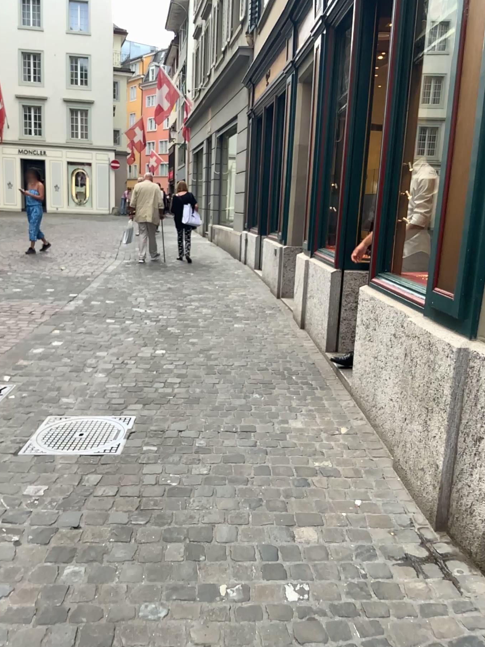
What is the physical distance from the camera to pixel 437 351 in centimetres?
230

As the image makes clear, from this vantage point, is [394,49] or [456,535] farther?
[394,49]

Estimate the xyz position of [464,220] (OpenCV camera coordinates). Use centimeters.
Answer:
(87, -40, 223)

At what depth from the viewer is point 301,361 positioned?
15.1 ft

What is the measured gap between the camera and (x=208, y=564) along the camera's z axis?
2.07 metres

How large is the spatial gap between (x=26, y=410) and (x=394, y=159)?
2656 mm

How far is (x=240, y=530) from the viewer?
2.28 metres

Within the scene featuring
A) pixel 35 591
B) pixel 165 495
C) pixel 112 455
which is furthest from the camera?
pixel 112 455

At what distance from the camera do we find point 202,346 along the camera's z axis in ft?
16.2

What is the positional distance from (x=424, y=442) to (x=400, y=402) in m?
0.34

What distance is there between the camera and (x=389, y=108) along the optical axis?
11.0 ft

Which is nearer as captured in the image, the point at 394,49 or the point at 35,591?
the point at 35,591

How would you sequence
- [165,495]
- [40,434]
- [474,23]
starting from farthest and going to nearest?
[40,434] → [165,495] → [474,23]

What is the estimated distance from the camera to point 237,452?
2962 mm

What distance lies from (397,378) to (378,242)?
104 centimetres

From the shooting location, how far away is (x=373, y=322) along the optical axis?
10.9 ft

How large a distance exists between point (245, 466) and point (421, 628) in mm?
1189

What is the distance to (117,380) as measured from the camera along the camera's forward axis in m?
4.02

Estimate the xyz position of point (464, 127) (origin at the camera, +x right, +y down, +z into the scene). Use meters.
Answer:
(0.86, -0.76, 2.20)

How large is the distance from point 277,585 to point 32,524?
3.30ft

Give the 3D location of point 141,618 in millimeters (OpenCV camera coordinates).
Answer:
(-315, 918, 1798)

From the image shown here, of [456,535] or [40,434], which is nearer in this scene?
[456,535]

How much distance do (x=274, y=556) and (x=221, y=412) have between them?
4.72ft
